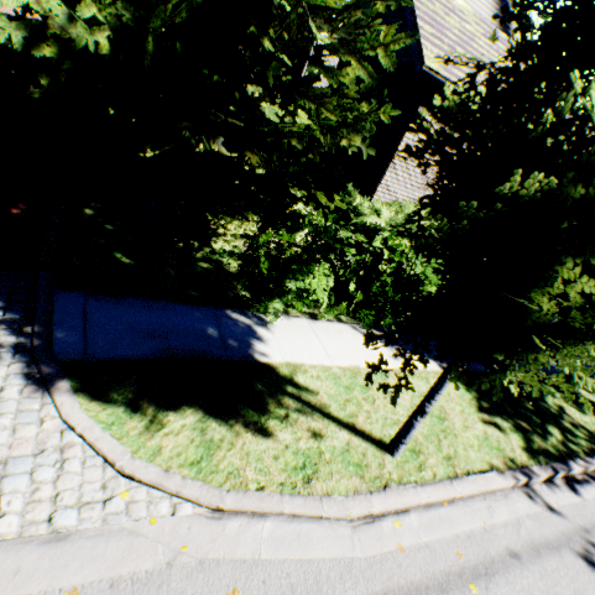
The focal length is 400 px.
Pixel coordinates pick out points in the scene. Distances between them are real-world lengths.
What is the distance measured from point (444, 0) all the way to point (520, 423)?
10806mm

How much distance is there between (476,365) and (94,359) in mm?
6963

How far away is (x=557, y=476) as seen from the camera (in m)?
6.19

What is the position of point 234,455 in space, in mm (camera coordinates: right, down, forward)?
(-623, 1567, 4118)

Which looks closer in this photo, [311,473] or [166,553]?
[166,553]

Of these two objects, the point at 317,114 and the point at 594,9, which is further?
the point at 317,114

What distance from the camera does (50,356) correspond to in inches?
166

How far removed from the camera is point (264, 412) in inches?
187

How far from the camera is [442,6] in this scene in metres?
9.93

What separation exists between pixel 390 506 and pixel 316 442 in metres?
1.01

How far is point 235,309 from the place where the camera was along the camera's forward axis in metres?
6.28

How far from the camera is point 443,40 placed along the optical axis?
9.38 meters

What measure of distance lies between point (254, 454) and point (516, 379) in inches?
107

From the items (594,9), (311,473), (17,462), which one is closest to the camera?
(594,9)

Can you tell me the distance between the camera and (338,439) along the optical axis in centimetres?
486

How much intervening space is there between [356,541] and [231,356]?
2.50 m

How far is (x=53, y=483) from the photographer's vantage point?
3.34m

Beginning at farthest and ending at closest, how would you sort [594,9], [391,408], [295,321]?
[295,321]
[391,408]
[594,9]

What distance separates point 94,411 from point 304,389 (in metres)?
2.51

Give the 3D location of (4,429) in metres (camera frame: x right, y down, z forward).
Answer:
(-2.46, 1.10, 3.50)

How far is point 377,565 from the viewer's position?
3.91 m

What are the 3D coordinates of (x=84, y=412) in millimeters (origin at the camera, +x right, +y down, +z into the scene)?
(-1982, 1060, 3858)

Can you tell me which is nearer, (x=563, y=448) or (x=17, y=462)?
(x=17, y=462)
